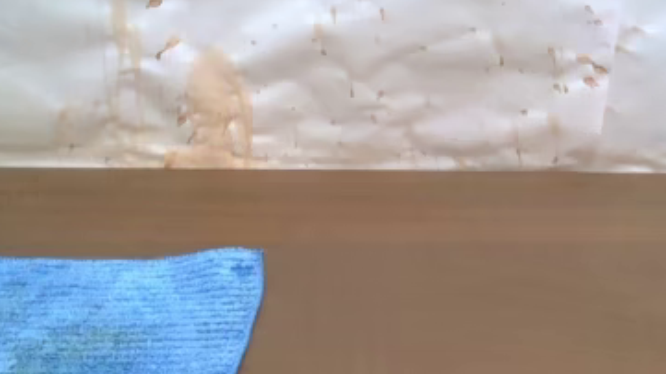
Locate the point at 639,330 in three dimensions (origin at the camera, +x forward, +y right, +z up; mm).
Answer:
(381, 208, -97)

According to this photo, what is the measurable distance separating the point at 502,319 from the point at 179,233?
273mm

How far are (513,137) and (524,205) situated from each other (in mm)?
92

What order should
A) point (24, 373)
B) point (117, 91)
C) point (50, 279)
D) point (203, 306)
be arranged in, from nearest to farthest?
point (24, 373) → point (203, 306) → point (50, 279) → point (117, 91)

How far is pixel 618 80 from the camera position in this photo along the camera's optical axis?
1.932 ft

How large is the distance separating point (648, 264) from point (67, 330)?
428 mm

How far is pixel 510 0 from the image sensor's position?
1.855 feet

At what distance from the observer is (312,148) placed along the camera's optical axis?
626mm

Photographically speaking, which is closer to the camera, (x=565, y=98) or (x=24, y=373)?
(x=24, y=373)

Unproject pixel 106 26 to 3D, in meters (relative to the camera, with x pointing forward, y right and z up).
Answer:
(0.585, -0.206, 0.146)

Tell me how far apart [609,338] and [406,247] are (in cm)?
17.2

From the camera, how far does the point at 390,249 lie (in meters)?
0.481

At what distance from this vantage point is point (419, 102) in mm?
604

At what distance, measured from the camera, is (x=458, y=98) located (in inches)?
23.67

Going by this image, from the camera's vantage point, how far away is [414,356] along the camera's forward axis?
363 millimetres

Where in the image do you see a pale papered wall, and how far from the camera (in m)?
(401, 34), 0.581 m

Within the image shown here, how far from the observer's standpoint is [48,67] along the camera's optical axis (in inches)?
23.65
